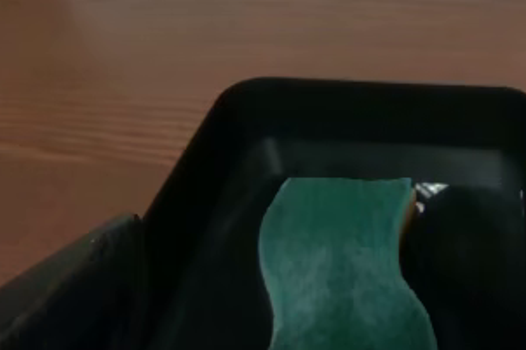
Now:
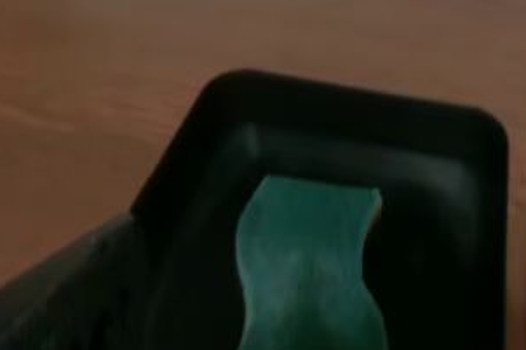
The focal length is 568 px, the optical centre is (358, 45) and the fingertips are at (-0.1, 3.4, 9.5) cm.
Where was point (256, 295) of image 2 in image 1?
[283, 297]
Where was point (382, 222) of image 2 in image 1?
[419, 219]
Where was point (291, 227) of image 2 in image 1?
[317, 224]
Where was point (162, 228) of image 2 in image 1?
[181, 243]
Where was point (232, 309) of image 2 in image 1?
[259, 318]
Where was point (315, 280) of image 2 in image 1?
[346, 276]
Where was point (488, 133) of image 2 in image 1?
[523, 114]
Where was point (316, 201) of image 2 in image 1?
[342, 196]
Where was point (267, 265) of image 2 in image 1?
[292, 266]
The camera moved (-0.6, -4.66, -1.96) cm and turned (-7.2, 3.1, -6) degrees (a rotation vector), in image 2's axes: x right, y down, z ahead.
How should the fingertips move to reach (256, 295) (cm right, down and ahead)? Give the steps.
Match in image 1: (283, 297)
Lens distortion: small
Without the rotation = (283, 297) rotated by (7.2, -3.1, 6) degrees = (234, 207)
Parallax in y = 207 − 295 = -88 px
Pixels from centre = 207 − 45 = 162 px
Depth = (focal length × move down − pixels from centre × move ahead) ÷ parallax = (568 × (-4.66) − 162 × (-1.96)) ÷ (-88) = (-2646.88 − (-317.52)) ÷ (-88) = -2329.36 ÷ (-88) = 26.5 cm
Right of the camera = (x − centre x) × depth ÷ focal length = (256 − 358) × 26.5 ÷ 568 = -4.8 cm
Down from the camera = (y − centre y) × depth ÷ focal length = (295 − 45) × 26.5 ÷ 568 = 11.7 cm
From the fingertips = (right, down, depth) − fingertips = (-4.8, 11.7, 26.5) − (-0.1, 3.4, 9.5) = (-4.7, 8.3, 17.0) cm
Is that point where the fingertips would close? no
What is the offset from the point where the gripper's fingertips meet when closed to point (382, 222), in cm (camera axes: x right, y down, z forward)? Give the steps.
Match in image 1: (419, 219)
Lens distortion: small
Without the rotation = (419, 219) rotated by (7.2, -3.1, 6) degrees = (373, 147)
Parallax in y = 147 − 222 = -75 px
Pixels from centre = 147 − 45 = 102 px
Depth = (focal length × move down − pixels from centre × move ahead) ÷ parallax = (568 × (-4.66) − 102 × (-1.96)) ÷ (-75) = (-2646.88 − (-199.92)) ÷ (-75) = -2446.96 ÷ (-75) = 32.6 cm
Right of the camera = (x − centre x) × depth ÷ focal length = (382 − 358) × 32.6 ÷ 568 = 1.4 cm
Down from the camera = (y − centre y) × depth ÷ focal length = (222 − 45) × 32.6 ÷ 568 = 10.2 cm
From the fingertips = (right, down, depth) − fingertips = (1.4, 10.2, 32.6) − (-0.1, 3.4, 9.5) = (1.5, 6.8, 23.1) cm
Is that point where the fingertips would close? no
